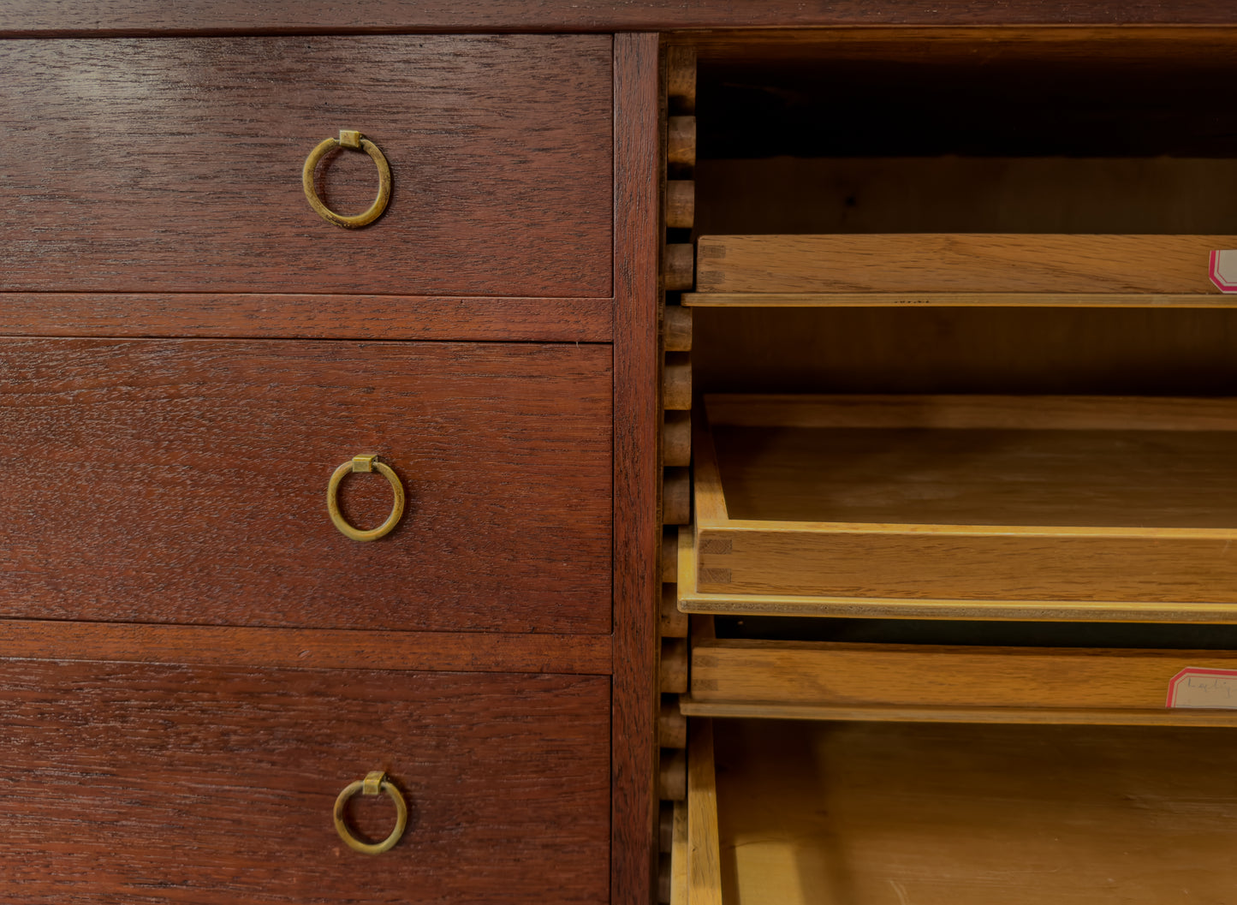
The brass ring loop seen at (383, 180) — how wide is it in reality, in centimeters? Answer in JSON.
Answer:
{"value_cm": 3.9}
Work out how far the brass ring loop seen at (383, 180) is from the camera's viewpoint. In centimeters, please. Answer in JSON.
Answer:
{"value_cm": 42.6}
